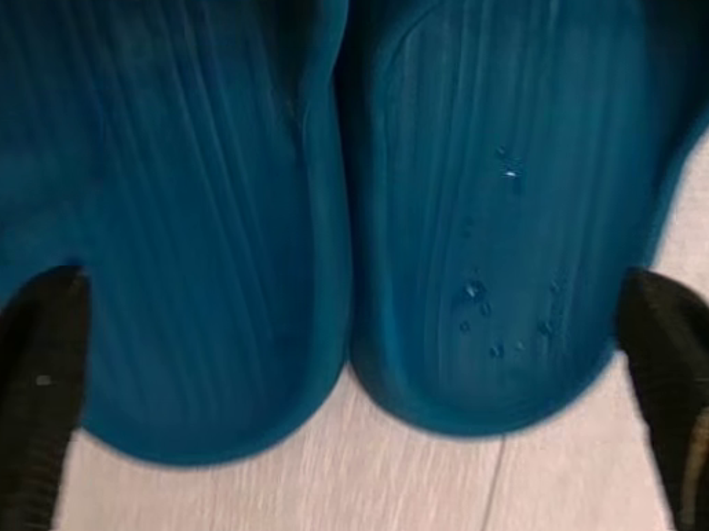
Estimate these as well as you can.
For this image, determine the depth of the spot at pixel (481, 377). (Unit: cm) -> 26.5 cm
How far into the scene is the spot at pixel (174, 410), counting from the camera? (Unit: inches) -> 9.8 in
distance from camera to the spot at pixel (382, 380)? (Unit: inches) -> 10.4 in
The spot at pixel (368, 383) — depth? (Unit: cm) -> 27.0 cm
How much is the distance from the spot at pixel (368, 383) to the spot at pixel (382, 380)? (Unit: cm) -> 0.8 cm
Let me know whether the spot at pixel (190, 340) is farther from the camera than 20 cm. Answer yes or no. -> Yes
